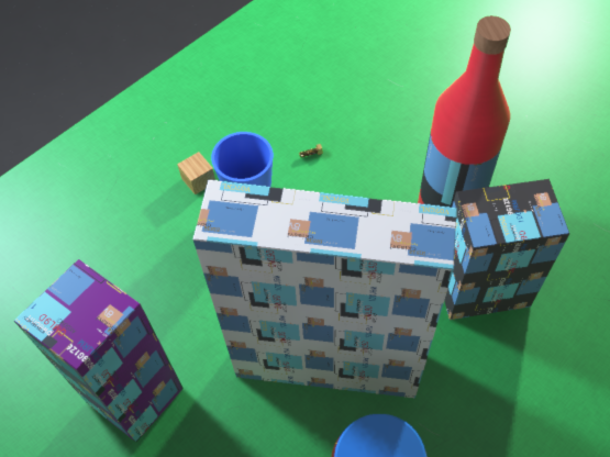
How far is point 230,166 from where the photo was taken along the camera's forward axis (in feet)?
2.910

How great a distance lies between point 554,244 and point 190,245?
413 mm

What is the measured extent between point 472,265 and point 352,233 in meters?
0.212

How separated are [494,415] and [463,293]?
13.2 cm

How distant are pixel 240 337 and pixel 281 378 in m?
0.105

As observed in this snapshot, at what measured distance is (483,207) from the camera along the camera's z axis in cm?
71.7

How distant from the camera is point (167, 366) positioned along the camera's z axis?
2.436ft

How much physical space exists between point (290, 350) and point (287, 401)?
0.319 ft

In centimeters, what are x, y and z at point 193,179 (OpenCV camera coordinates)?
(-12.9, -5.7, 90.8)

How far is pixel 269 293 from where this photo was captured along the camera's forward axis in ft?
2.038

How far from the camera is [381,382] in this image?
76.6 cm

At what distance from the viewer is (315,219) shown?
0.566 metres

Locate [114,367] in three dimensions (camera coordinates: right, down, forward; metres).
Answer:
(-0.158, 0.116, 0.652)

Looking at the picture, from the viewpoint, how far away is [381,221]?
0.563m

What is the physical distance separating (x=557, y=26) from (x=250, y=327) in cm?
66.9

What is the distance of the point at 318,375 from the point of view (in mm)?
772

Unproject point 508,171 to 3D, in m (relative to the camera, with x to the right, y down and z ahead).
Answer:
(0.254, -0.071, 0.936)

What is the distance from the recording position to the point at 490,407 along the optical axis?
78.6cm
